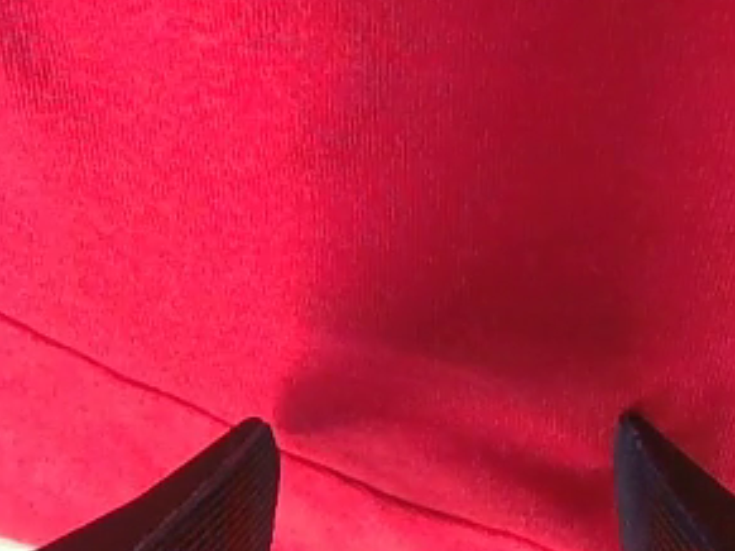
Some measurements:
[INFO] closer to camera (pixel (655, 112) vs pixel (337, 537)): pixel (655, 112)
[INFO] depth reading for pixel (51, 342): 0.165 metres
[INFO] distance from pixel (708, 408) to pixel (708, 329): 0.014 metres
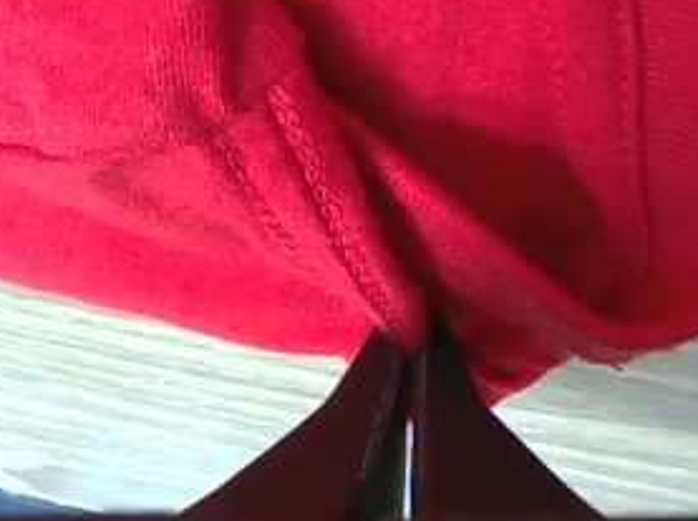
[INFO] depth reading for pixel (676, 247): 0.111 metres
[INFO] distance from pixel (328, 207) to pixel (386, 137): 0.011 metres
